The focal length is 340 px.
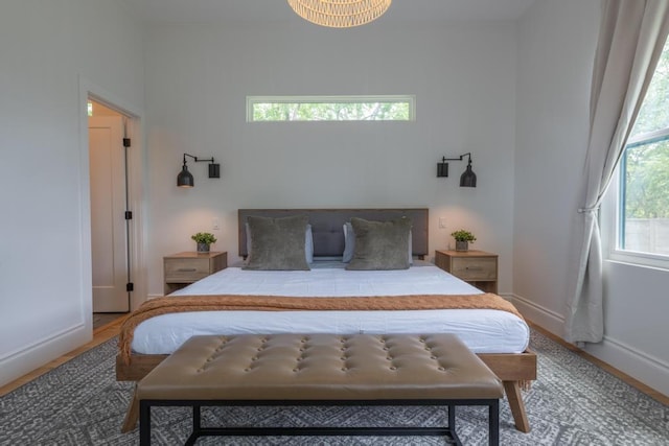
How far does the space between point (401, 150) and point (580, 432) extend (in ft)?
9.41

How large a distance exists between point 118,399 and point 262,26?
3701mm

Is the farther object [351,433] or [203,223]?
[203,223]

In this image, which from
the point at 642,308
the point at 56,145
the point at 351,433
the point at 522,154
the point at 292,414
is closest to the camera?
the point at 351,433

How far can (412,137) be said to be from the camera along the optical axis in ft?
12.6

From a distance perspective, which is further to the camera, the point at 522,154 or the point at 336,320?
the point at 522,154

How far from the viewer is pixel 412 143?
3838 mm

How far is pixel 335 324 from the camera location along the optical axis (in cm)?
176

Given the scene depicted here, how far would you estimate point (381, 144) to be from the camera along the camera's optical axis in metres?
3.84

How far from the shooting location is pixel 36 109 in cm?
248

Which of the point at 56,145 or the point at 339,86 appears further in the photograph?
the point at 339,86

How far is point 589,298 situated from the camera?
8.30 feet

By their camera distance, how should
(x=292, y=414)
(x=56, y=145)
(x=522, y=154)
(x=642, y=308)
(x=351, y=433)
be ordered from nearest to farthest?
(x=351, y=433) < (x=292, y=414) < (x=642, y=308) < (x=56, y=145) < (x=522, y=154)

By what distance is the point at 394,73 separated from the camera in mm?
3820

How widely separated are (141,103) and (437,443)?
4150 mm

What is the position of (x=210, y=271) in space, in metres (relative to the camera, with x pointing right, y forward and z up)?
(-1.23, 3.40, -0.48)

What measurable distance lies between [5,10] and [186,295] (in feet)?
7.32

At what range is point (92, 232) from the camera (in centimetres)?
370

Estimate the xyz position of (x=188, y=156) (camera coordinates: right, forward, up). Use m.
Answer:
(-1.64, 3.86, 0.75)

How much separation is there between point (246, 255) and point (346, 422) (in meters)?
2.33

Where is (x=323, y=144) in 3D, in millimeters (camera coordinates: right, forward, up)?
(-123, 3834, 876)

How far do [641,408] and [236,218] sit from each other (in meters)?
3.59

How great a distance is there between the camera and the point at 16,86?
2.32m
